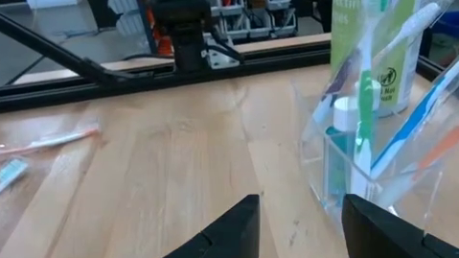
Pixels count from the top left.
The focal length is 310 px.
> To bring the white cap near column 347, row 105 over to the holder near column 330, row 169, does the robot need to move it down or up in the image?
Down.
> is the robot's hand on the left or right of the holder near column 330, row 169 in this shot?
Left.
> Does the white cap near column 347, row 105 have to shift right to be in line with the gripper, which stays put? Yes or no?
No.
